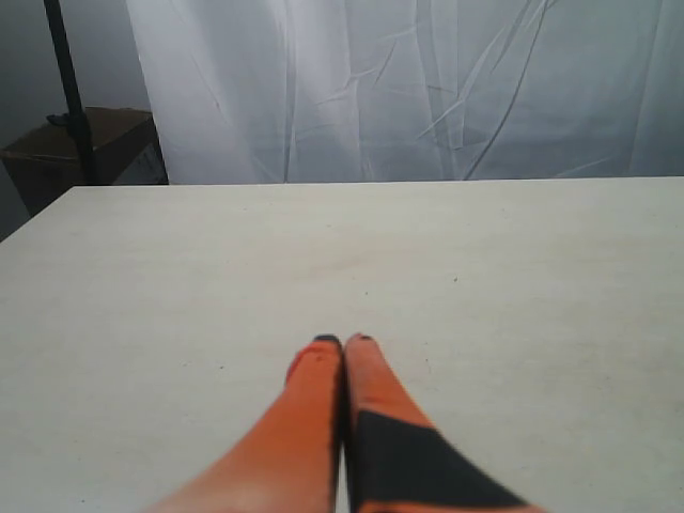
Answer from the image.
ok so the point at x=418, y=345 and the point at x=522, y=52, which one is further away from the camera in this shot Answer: point at x=522, y=52
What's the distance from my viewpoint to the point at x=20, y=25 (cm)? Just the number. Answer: 83.2
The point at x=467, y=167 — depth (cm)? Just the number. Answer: 83.3
